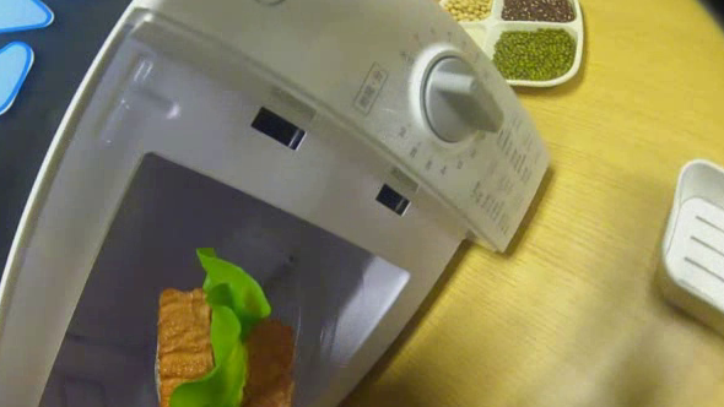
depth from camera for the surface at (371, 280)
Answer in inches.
9.8 in or so.

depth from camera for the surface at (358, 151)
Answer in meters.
Roughly 0.169 m.

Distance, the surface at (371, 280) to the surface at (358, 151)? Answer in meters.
They're about 0.113 m apart.

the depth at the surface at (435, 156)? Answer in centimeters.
Depth: 17.0 cm.

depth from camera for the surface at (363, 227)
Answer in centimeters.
Around 20.2 cm.

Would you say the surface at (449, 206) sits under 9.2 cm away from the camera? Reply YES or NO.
NO

